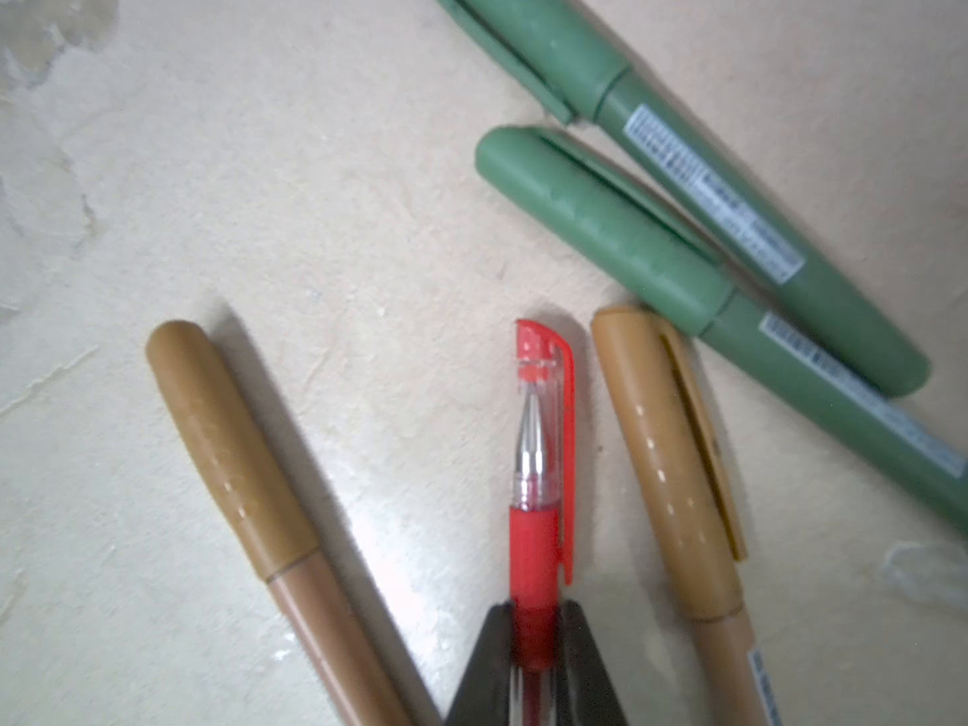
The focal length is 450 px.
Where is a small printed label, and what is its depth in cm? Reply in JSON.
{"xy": [659, 142], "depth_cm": 8.8}
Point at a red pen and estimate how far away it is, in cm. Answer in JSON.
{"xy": [543, 492], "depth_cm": 9.3}
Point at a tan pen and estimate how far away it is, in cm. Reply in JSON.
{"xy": [215, 423], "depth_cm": 9.9}
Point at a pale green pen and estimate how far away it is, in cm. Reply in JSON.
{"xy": [539, 37], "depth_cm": 9.2}
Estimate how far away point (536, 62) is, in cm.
9.3
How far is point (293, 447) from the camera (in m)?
0.11
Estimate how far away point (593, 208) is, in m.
0.09
